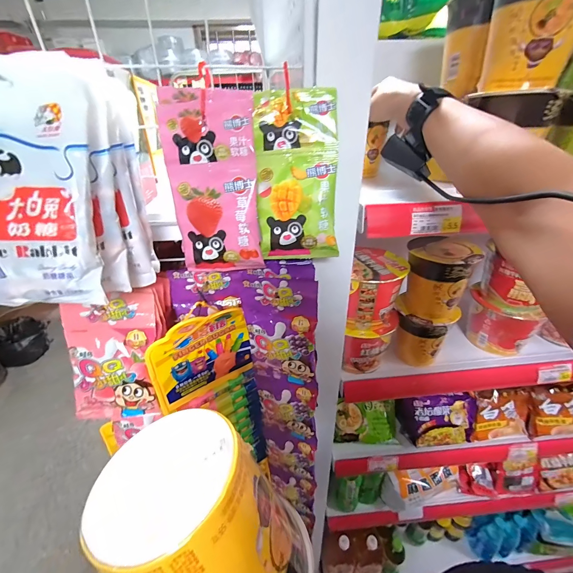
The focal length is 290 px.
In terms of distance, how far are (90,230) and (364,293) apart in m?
0.36

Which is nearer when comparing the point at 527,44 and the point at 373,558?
the point at 527,44

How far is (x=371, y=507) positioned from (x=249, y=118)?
1.00 meters

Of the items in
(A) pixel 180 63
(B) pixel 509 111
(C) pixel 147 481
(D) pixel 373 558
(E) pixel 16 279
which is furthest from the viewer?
(A) pixel 180 63

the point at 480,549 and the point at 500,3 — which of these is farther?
the point at 480,549

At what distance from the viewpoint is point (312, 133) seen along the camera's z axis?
296mm

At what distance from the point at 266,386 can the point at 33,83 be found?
1.229ft

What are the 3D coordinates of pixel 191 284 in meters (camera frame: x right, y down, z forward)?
(-0.121, -0.003, 0.360)

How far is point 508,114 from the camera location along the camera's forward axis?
1.134 ft

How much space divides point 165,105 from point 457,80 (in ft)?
1.37

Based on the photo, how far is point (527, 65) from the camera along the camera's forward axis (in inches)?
12.50

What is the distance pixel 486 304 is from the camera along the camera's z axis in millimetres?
536

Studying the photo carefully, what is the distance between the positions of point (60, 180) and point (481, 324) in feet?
2.19

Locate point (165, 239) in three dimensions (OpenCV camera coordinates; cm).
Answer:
(-15.8, -6.2, 37.4)

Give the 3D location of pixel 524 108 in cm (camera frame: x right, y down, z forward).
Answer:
(27.7, -20.8, 33.3)

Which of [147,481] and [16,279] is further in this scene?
[16,279]

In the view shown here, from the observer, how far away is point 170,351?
0.32 metres

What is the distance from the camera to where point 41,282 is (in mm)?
211

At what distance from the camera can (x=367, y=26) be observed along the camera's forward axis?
27.0cm

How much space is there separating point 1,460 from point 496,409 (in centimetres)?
209.2

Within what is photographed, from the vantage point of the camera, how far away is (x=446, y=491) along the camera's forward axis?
84.3 cm

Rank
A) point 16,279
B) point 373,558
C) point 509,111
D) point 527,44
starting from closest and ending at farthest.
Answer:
point 16,279
point 527,44
point 509,111
point 373,558

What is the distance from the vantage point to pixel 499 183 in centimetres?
25.3
